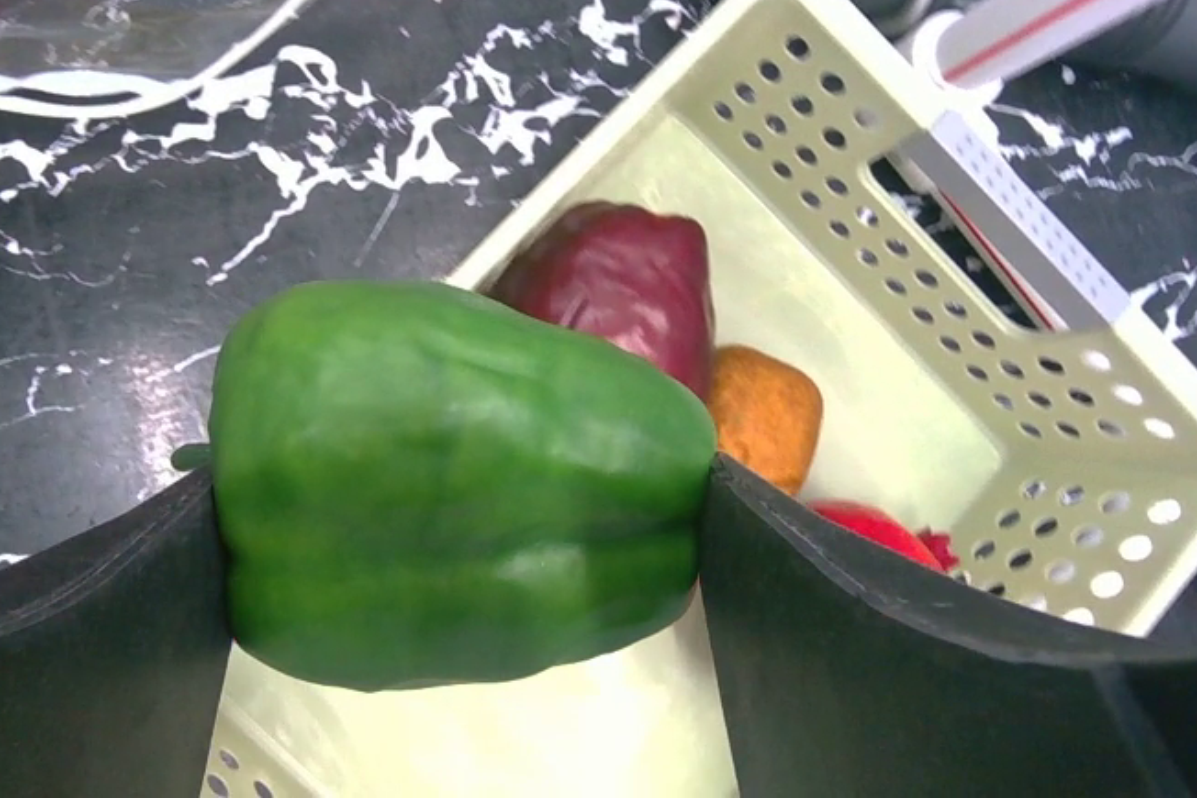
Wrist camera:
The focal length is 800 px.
I'm wondering whether the glossy green plastic toy pepper is less wide than 2 in.
No.

Give me the depth of the dark red round toy fruit. Tell me briefly.
Looks like 8.6 in.

Please compute the straight-line distance between the dark red round toy fruit seen at (x=623, y=276) and the glossy green plastic toy pepper seen at (x=459, y=476). Tell me briefly.
About 4.5 in.

camera to the glossy green plastic toy pepper distance pls
Tell me briefly.
Depth: 4.6 in.

